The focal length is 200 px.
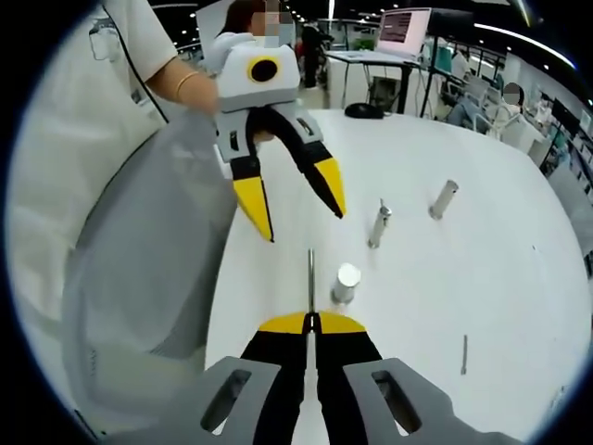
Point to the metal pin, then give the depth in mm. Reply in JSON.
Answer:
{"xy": [345, 284], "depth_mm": 146}

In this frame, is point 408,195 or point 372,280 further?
point 408,195

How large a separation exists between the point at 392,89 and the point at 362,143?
2205 mm

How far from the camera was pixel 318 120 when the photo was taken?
1.490 ft

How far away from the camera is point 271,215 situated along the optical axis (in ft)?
0.900

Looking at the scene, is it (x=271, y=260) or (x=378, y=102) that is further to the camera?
(x=378, y=102)

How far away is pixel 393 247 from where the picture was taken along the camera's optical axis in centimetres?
23.1

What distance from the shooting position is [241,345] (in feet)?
0.568

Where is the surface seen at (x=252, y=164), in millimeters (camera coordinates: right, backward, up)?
(-40, -138, 46)

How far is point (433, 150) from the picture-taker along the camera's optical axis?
14.27 inches

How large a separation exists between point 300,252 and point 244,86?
190mm

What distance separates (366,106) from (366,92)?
5.319ft

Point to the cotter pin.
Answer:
[311, 277]

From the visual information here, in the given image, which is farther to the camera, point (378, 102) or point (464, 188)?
point (378, 102)

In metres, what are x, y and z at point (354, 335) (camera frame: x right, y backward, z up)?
(0.022, -0.077, -0.049)

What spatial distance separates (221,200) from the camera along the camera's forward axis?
0.308 m

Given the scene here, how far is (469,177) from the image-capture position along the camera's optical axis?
1.010ft

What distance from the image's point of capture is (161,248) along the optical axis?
0.697 feet

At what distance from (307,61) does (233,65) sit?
384.3 cm
